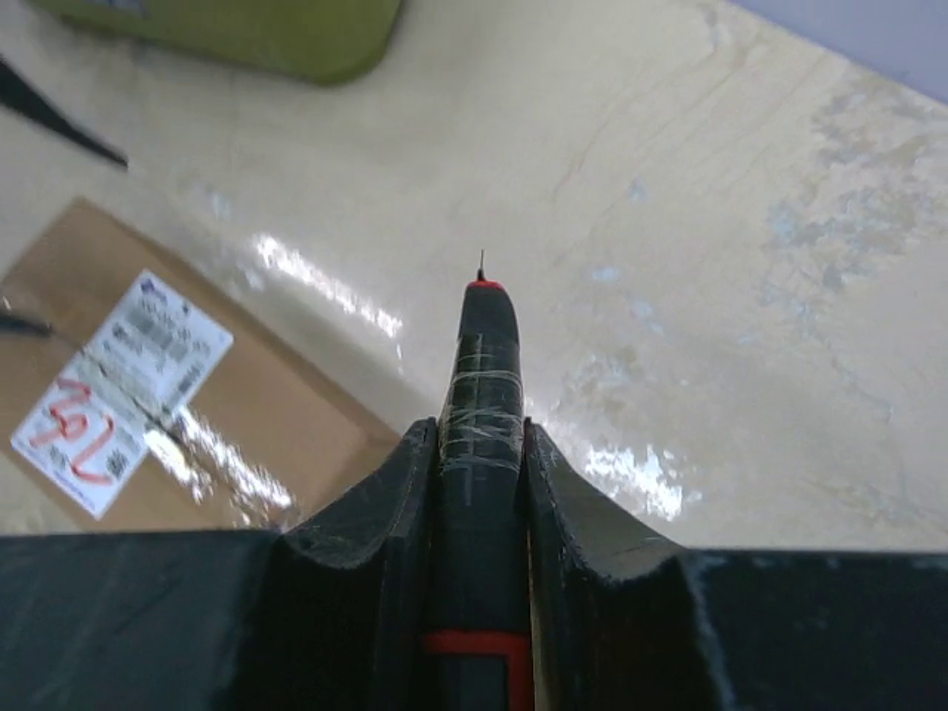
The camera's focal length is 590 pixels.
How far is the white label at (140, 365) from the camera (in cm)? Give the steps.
Physical span ≈ 12.8 cm
Endpoints: (54, 480), (188, 303)
Span in the image = √((188 − 54)² + (480 − 303)²) = 222 px
Depth = focal length × physical span ÷ span in the image = 590 × 12.8 ÷ 222 = 34.0 cm
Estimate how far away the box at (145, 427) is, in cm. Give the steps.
Physical span ≈ 15.5 cm
Endpoints: (71, 521), (241, 309)
Span in the image = √((241 − 71)² + (521 − 309)²) = 272 px
Depth = focal length × physical span ÷ span in the image = 590 × 15.5 ÷ 272 = 33.6 cm
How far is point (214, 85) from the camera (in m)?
0.480
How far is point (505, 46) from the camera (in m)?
0.468
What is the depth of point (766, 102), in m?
0.445
